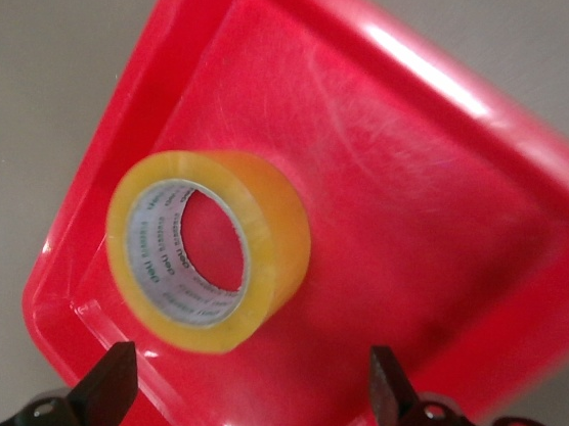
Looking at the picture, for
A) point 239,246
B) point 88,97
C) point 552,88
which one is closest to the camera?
point 552,88

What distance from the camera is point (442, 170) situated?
0.20 meters

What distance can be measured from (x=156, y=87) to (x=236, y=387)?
0.21 m

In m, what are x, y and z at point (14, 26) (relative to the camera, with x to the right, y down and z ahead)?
(-0.214, -0.149, 0.309)

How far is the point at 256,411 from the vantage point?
0.912ft

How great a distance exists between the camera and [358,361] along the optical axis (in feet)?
0.79

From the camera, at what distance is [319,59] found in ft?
0.71

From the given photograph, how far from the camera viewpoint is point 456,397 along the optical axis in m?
0.19

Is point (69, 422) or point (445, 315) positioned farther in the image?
point (445, 315)

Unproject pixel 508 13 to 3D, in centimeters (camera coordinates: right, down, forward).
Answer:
(10.3, -9.2, 18.0)

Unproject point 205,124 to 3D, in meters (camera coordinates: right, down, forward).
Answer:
(-0.051, -0.058, 0.255)

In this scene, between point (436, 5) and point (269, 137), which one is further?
point (269, 137)

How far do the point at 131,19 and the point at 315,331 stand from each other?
24.0cm

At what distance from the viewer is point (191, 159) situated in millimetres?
201

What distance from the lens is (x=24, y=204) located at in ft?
1.12

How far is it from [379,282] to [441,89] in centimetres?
11.0

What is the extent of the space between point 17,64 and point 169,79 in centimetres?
16.4

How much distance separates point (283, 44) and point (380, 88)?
6.2cm

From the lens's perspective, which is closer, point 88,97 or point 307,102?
point 307,102

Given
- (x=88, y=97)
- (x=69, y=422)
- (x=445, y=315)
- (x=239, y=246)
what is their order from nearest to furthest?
(x=69, y=422)
(x=445, y=315)
(x=239, y=246)
(x=88, y=97)

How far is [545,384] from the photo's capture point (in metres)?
0.20

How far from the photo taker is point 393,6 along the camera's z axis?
199mm

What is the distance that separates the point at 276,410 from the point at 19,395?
29.3cm
